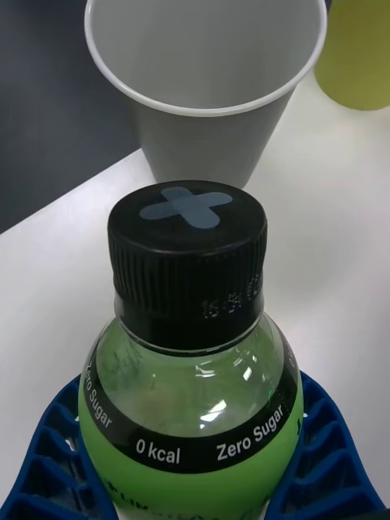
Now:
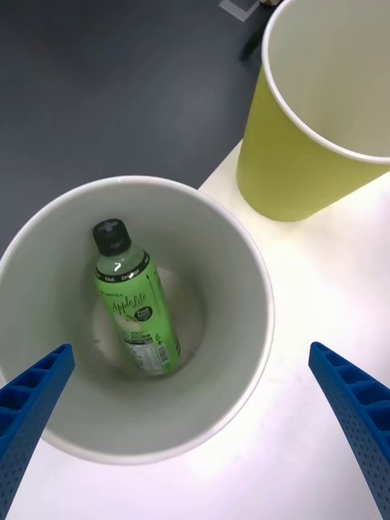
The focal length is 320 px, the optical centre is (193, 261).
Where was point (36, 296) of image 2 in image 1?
[122, 34]
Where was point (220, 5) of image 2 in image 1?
out of view
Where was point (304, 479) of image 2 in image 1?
[310, 333]
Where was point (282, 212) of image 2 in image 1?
[351, 87]
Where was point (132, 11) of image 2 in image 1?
out of view
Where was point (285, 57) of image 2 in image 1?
out of view
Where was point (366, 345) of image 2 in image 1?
out of view
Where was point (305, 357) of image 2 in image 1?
[340, 228]
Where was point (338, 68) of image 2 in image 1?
out of view
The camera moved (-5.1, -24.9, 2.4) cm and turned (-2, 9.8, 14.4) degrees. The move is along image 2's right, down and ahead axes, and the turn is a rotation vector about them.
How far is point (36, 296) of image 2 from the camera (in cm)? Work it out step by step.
Same point in image 1: (122, 34)
Lens distortion: small
Without the rotation = (122, 34) rotated by (2, -9.8, -14.4) degrees = (-3, 34)
Parallax in y = 34 - 296 = -262 px
Pixels from centre = 34 - 261 = -227 px
Depth = (focal length × move down - pixels from centre × move ahead) / parallax = (320 × (-24.9) - (-227) × 2.4) / (-262) = (-7968 - (-544.8)) / (-262) = -7423.2 / (-262) = 28.3 cm
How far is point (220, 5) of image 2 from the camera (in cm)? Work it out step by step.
Same point in image 1: out of view, so can't triangulate
Estimated depth ≈ 162.2 cm
